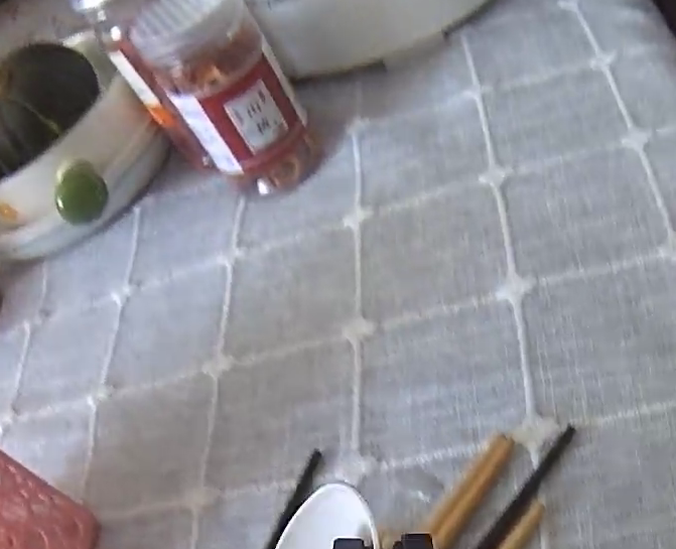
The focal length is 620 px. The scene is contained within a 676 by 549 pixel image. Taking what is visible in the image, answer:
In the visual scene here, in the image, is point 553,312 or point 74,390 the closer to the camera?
point 553,312

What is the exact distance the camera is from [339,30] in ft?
1.427

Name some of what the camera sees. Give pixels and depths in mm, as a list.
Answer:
- grey quilted tablecloth (579,282): 303 mm

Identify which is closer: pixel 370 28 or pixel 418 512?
pixel 418 512

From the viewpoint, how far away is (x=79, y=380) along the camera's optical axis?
397 millimetres

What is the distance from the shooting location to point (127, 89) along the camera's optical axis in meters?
0.447

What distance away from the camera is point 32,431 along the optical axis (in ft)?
1.267

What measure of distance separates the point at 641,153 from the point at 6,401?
1.239 feet

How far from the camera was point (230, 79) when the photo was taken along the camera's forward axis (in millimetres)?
370

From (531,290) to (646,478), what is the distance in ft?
0.331

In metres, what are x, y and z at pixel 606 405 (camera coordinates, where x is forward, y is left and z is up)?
(0.262, -0.100, -0.048)

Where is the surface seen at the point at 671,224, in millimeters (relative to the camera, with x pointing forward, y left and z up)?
(301, -144, 24)

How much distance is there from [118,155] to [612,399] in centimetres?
32.7

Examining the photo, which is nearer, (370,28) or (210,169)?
(370,28)

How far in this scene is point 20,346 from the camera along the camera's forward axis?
441 mm

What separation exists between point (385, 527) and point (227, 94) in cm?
22.8

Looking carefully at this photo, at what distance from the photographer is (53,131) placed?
1.454 ft

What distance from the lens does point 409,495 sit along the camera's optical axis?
0.897 feet
